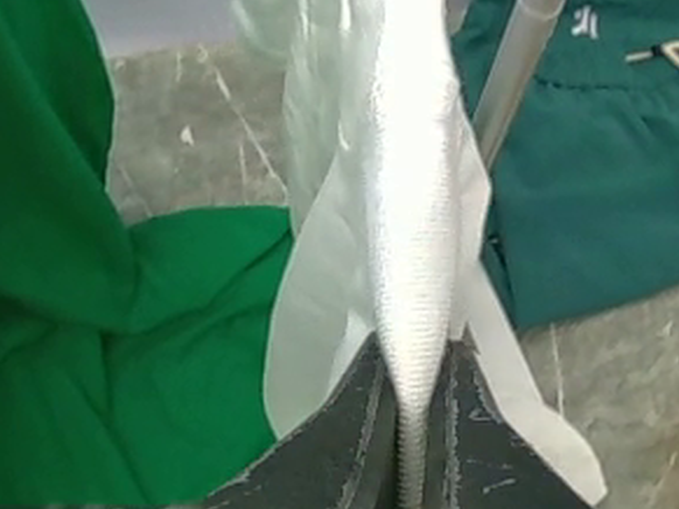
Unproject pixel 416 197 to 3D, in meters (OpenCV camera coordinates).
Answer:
(0.010, -0.007, 0.118)

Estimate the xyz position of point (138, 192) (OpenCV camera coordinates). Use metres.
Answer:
(-0.143, -0.045, 0.687)

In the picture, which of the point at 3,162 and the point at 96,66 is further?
the point at 96,66

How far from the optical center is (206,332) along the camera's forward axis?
62.6 centimetres

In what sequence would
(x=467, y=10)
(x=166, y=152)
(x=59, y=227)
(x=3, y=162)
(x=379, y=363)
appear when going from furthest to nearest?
(x=467, y=10)
(x=166, y=152)
(x=59, y=227)
(x=3, y=162)
(x=379, y=363)

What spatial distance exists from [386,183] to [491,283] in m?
0.55

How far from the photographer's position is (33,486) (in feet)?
1.75

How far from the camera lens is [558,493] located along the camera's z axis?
0.08m

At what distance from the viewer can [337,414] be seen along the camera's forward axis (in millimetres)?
107

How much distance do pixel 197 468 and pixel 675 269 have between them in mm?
381

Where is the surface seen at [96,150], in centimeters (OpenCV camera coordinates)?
(-14.4, -6.3, 57.3)

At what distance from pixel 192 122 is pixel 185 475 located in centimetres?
28.1

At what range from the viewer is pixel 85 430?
0.56 metres

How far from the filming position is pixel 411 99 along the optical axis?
11.8cm

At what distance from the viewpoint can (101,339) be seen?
0.59 m

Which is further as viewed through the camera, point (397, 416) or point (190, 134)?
point (190, 134)

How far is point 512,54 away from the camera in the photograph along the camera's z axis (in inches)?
19.67

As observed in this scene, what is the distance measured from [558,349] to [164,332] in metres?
0.28

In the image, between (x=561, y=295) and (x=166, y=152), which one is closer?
(x=561, y=295)

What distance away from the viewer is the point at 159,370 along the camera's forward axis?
2.004 feet

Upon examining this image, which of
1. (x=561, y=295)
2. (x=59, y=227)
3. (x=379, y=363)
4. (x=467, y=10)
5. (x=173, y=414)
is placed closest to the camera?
(x=379, y=363)

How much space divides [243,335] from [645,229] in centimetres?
31.1

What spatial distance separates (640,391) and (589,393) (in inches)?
1.61
